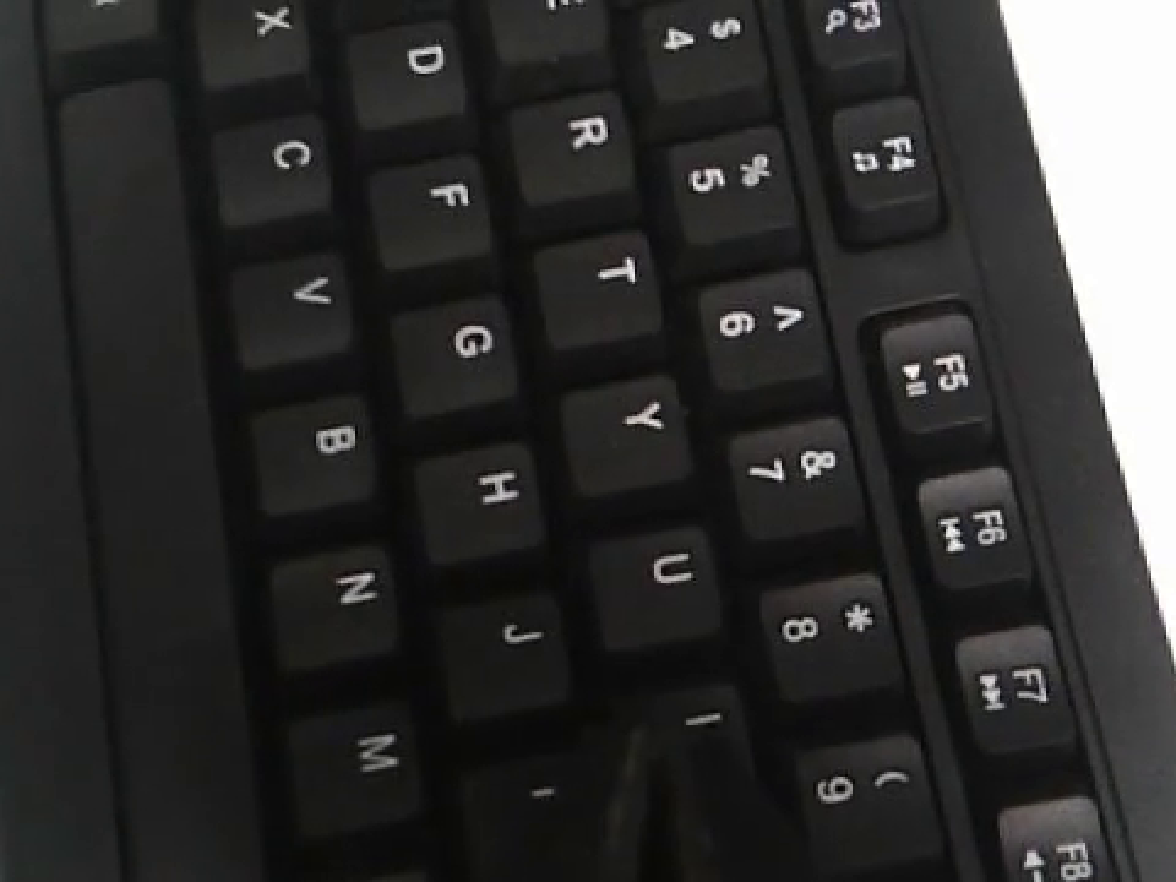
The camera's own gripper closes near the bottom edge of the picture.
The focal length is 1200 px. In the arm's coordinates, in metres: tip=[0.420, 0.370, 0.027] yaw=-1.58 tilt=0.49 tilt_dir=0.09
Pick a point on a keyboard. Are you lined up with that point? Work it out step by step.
Keyboard: at (425, 368)
Spot straight below the gripper: (659, 852)
Offset right in the picture ≈ -0.030 m
Offset up in the picture ≈ 0.058 m
Picture right, in the arm's axes = (cos(yaw), sin(yaw)) = (cos(-1.58), sin(-1.58)) = (-0.009, -1.000)
Picture up, in the arm's axes = (-sin(yaw), cos(yaw)) = (1.000, -0.009)
Move = offset right * picture right + offset up * picture up = -0.030 * (-0.009, -1.000) + 0.058 * (1.000, -0.009) = (0.058, 0.029) m
New position = tip + move = (0.420, 0.370) + (0.058, 0.029) = (0.478, 0.399) m
Length of the move = sqrt(0.058^2 + 0.029^2) = 0.065 m
Lined up (within 0.02 m)? 0.065 >= 0.02, so no
